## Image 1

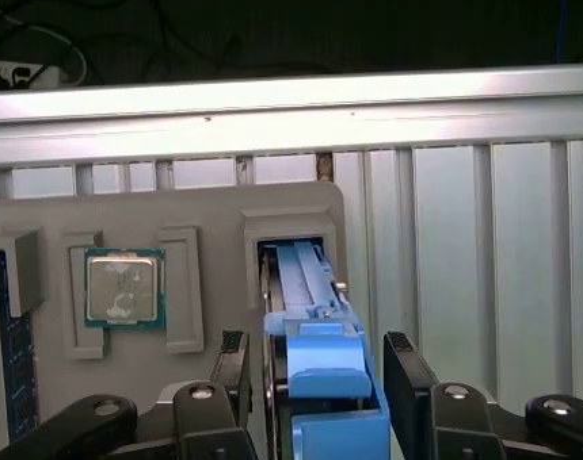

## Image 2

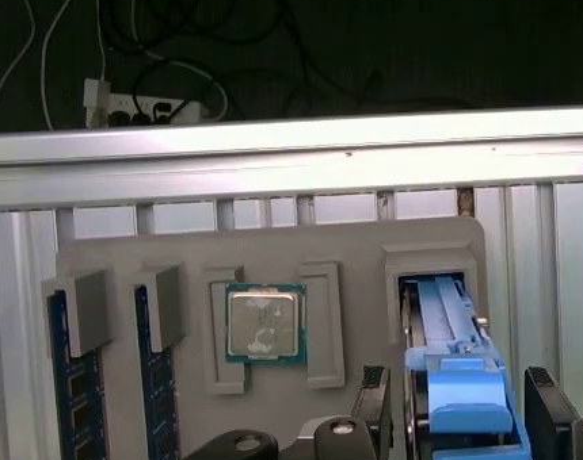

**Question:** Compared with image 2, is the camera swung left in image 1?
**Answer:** No.

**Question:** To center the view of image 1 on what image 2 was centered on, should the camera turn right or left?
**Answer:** Left.

